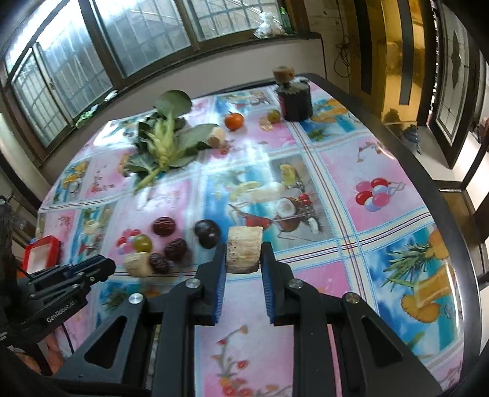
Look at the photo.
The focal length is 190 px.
Scanning the image column by column from right to left, which do you reach first, the green grape at (142, 242) or the pale cut chunk?
Answer: The pale cut chunk.
If you cut the photo vertically between the pale cut chunk and the green grape at (142, 242), would the green grape at (142, 242) be on the left-hand piece?
Answer: Yes.
If this were one lens of a stereo pair, which would show the larger disparity between left and right images: the pale cut chunk or the green grape at (142, 242)?
Answer: The pale cut chunk.
